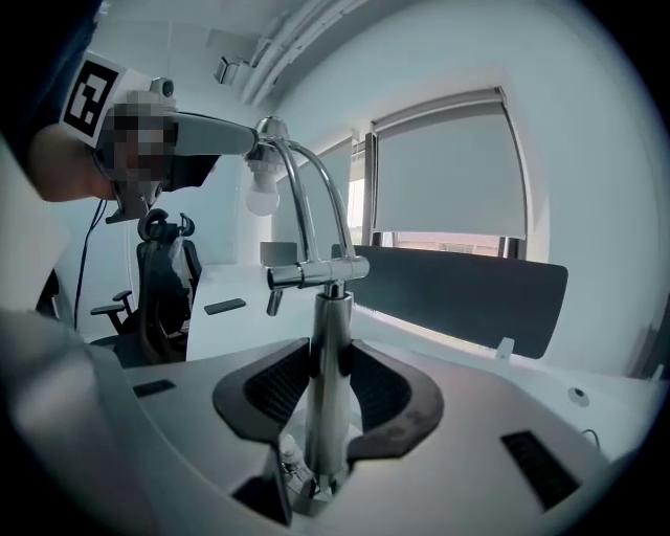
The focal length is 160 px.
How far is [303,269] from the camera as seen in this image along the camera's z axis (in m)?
0.09

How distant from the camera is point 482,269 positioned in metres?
0.32

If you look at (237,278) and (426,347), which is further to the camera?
(237,278)

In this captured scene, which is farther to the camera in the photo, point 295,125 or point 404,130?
point 295,125

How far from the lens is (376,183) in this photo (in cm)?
83.0

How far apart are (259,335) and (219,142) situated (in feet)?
1.45

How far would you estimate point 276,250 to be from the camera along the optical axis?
1.23 m

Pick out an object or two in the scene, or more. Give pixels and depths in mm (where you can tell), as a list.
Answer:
- office chair [163, 276]
- dark divider panel [462, 287]: 354 mm
- bulb [263, 197]: 199 mm
- upright post [332, 365]: 92 mm

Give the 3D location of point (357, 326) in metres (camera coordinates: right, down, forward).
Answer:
(0.076, 0.205, 0.504)

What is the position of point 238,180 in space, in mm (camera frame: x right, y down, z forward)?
(-1111, -970, 1533)

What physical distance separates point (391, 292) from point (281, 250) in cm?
91.3

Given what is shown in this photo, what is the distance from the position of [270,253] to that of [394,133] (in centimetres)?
127.4

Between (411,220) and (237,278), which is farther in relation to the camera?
(237,278)

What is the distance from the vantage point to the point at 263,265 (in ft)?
4.95

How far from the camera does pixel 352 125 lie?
0.80m

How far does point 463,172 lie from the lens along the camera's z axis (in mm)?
509

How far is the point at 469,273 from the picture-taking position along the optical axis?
339mm

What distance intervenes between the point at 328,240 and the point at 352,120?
30.97 inches
